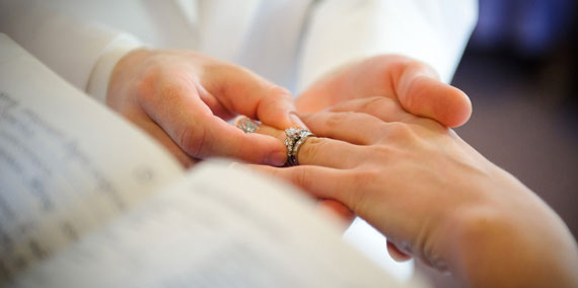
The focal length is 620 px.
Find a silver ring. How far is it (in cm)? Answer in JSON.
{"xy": [295, 143], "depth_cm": 35.3}
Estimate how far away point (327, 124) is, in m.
0.37
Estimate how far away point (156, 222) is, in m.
0.22
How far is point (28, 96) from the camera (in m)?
0.27
